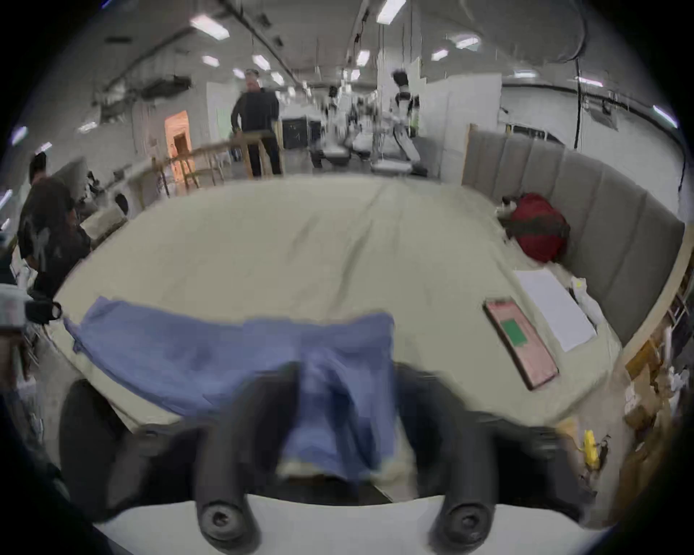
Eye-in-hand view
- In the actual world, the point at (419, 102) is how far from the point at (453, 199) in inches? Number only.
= 80.0
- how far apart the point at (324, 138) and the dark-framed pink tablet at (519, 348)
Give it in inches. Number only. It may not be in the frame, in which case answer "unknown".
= 160.6
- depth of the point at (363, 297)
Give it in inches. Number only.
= 12.2
